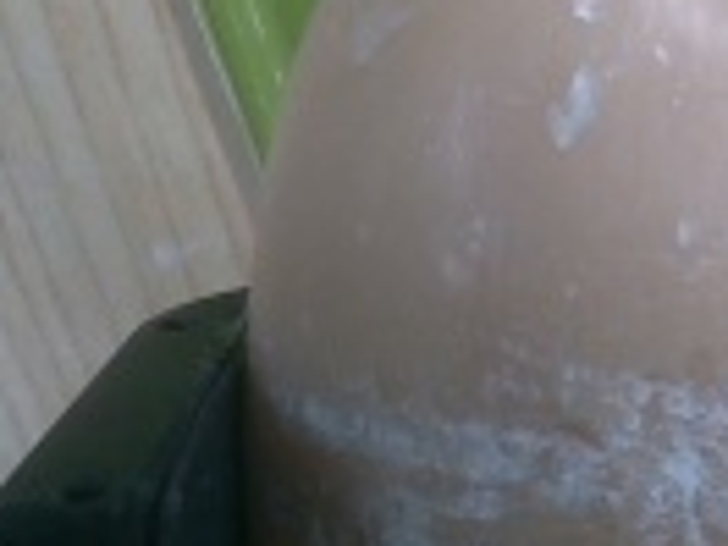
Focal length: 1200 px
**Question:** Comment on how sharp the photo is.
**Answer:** The photo is blurry and soft, with little fine detail visible.

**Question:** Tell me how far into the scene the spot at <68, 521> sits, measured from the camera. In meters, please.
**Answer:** 0.065

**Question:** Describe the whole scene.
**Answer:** A large, rounded, brownish object with whitish flecks and patches fills most of the view. A dark gripper part sits at the lower left beside it. Behind them are a pale, striped, wood-like surface and a bright green item at the top.

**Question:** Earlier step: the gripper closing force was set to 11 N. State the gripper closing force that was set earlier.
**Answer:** 11 N

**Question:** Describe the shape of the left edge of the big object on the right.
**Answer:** smoothly curved, rounding inward toward the top

